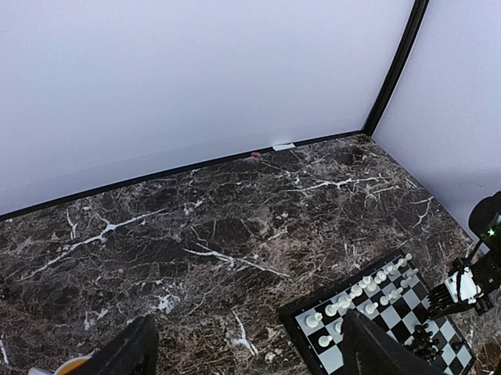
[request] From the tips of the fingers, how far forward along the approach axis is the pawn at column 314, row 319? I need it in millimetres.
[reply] 169
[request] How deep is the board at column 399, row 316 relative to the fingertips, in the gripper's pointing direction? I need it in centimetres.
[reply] 17
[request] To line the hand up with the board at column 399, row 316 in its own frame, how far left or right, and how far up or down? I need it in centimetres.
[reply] right 25, then down 24
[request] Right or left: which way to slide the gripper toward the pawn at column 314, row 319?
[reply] right
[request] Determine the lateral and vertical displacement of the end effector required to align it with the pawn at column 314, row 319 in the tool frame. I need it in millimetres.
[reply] right 94, then down 214
